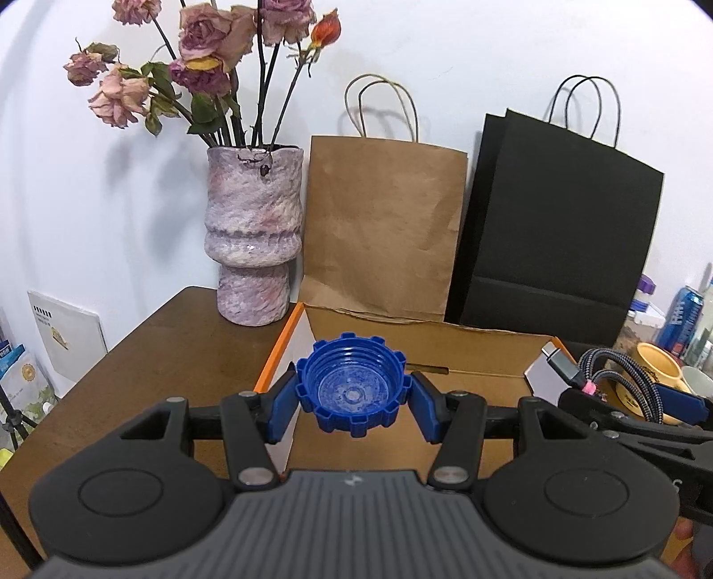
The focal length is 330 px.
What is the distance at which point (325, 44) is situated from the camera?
0.20 metres

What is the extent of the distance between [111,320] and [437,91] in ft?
2.72

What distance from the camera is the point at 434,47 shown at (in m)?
0.35

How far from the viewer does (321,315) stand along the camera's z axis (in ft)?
1.27

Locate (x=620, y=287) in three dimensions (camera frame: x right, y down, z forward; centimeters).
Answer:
(35.5, -1.3, 34.0)

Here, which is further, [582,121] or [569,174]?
[582,121]

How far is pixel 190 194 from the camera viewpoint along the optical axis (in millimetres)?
497

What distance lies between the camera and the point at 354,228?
42.2cm

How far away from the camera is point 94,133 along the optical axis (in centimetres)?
46.1

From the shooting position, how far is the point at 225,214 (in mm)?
367

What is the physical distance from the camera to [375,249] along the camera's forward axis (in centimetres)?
42.2

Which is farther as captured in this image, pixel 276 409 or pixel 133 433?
pixel 276 409

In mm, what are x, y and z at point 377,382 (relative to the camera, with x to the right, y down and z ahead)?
(10, 40, 151)

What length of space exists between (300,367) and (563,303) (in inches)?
14.34

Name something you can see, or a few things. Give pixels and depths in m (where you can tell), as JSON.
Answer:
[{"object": "blue ribbed cap", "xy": [352, 390], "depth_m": 0.149}, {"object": "open cardboard box", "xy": [468, 343], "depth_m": 0.388}, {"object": "brown paper bag", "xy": [379, 227], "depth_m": 0.413}, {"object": "cable", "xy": [624, 383]}, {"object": "wooden table", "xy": [178, 352], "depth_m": 0.375}]

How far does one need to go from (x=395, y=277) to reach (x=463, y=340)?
11.8 cm

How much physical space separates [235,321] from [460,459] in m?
0.42
